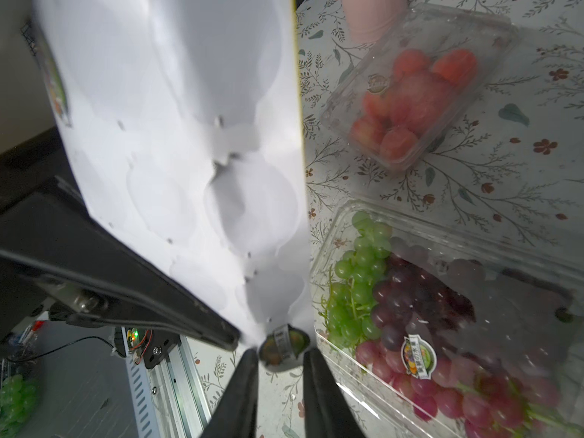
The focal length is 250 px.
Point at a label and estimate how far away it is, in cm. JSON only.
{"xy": [417, 350], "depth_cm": 16.9}
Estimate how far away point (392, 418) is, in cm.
23.4
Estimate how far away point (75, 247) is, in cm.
7.9
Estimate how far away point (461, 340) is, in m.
0.181
